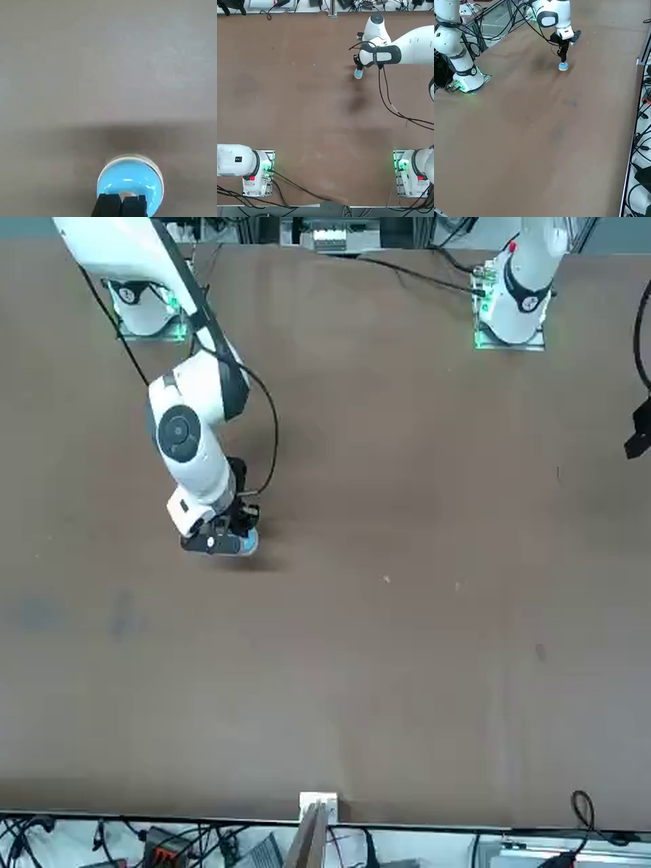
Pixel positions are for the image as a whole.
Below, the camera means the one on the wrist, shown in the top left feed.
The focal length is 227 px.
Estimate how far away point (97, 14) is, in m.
0.194
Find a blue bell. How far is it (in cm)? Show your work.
Position in the image: (130, 181)
Edge pixels: (102, 169), (163, 194)
Size in the image = √((163 − 102)² + (194 − 169)²) = 66 px
Physical size ≈ 5.9 cm
Depth = focal length × physical size ÷ size in the image = 227 × 5.9 ÷ 66 = 20.3 cm
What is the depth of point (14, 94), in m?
0.208
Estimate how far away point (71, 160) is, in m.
0.216
